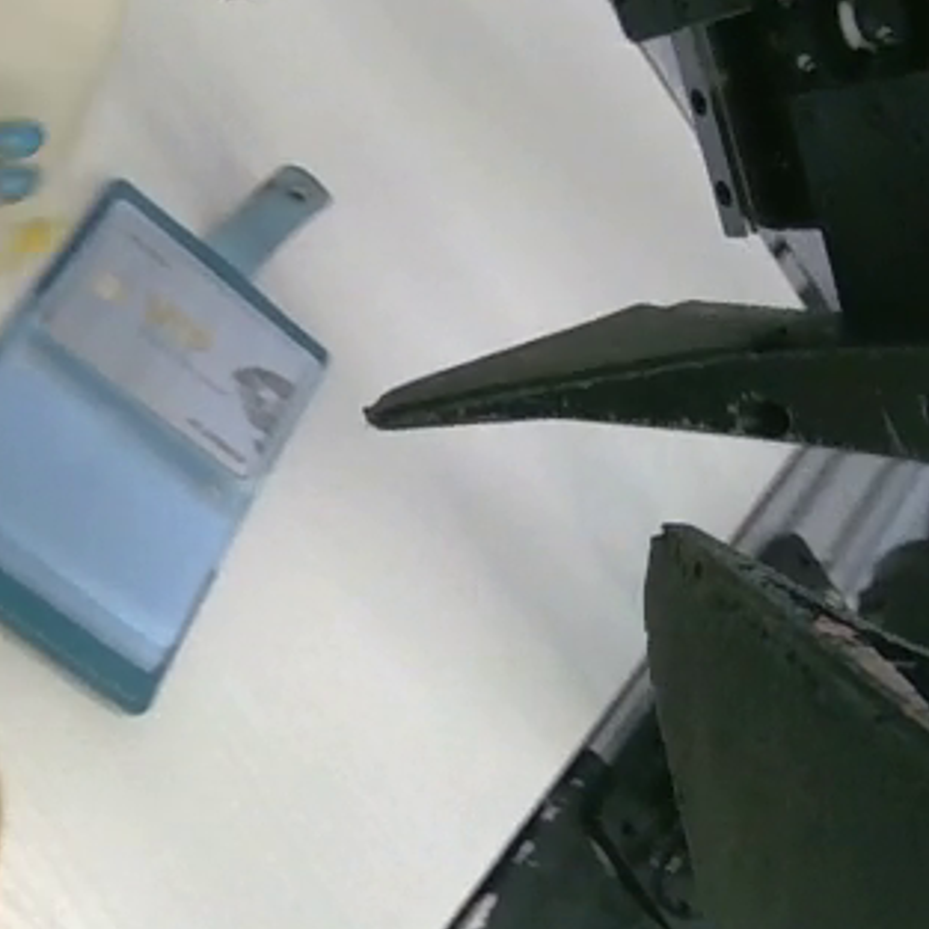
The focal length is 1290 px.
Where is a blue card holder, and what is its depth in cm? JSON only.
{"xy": [66, 500], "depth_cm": 40.0}
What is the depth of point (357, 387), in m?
0.493
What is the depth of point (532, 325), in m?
0.557
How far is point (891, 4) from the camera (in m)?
0.210
